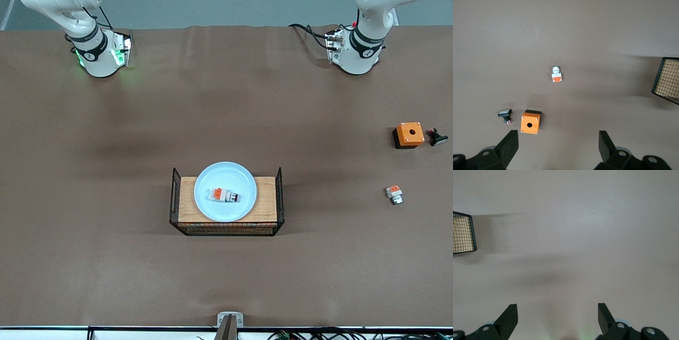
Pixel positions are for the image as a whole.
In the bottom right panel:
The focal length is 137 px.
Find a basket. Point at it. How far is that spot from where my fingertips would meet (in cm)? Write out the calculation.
Where the fingertips would meet: pixel (557, 305), depth ~ 16.4 cm
Basket: pixel (464, 233), depth ~ 58.5 cm
Ahead = object depth - fingertip depth = 58.5 - 16.4 = 42.1 cm
Right of the fingertips ~ -43.3 cm
Down from the fingertips ~ -15.5 cm
Distance = sqrt(ahead**2 + right**2 + down**2) = sqrt(42.1**2 + (-43.3)**2 + (-15.5)**2) = 62.4 cm
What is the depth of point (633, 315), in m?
0.668
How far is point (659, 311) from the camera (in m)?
0.663
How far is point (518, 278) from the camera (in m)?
0.646
